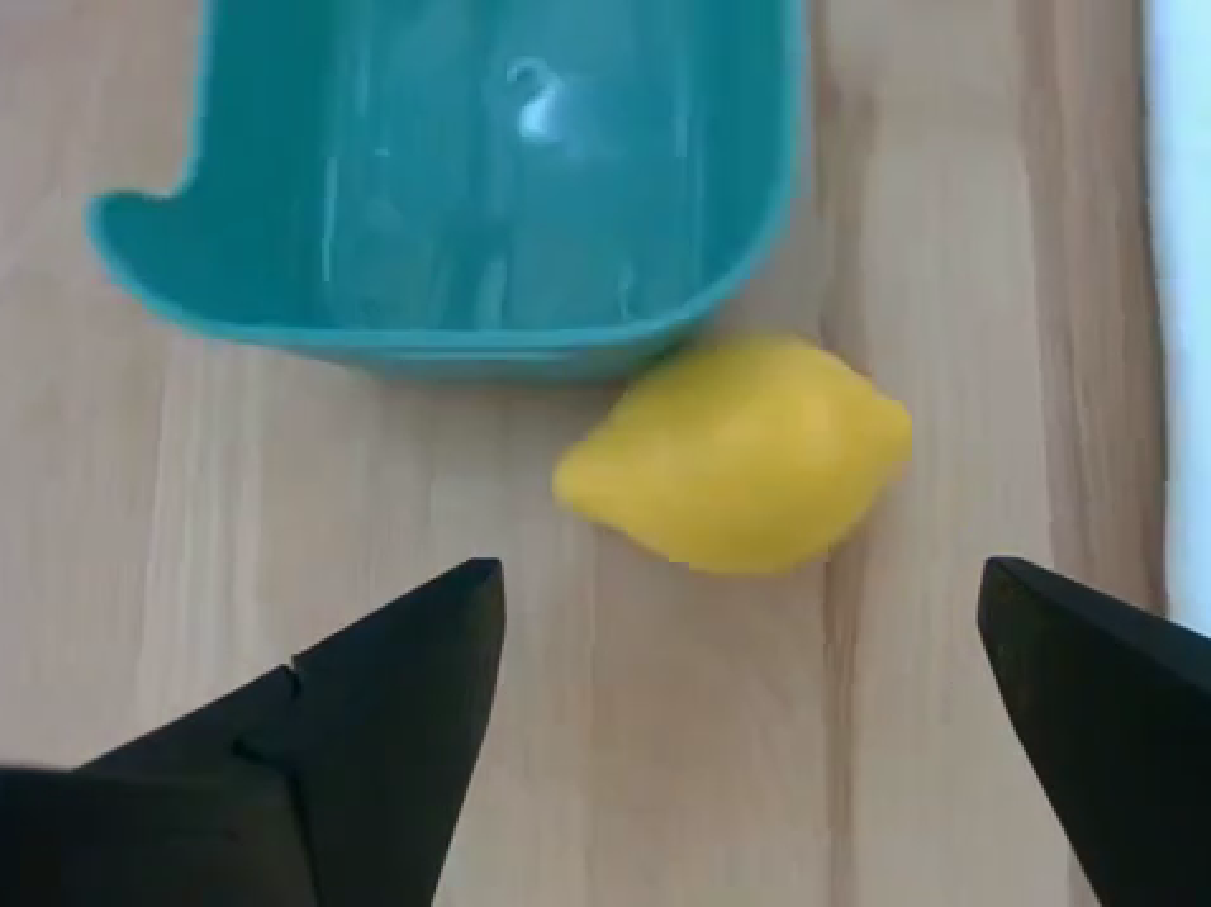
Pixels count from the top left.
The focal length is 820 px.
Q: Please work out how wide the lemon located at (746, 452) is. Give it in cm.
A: 4.3
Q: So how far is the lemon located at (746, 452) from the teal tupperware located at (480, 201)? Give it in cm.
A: 8.8
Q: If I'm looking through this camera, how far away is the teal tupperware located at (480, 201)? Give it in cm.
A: 17.4
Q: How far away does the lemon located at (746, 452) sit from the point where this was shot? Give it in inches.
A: 5.1
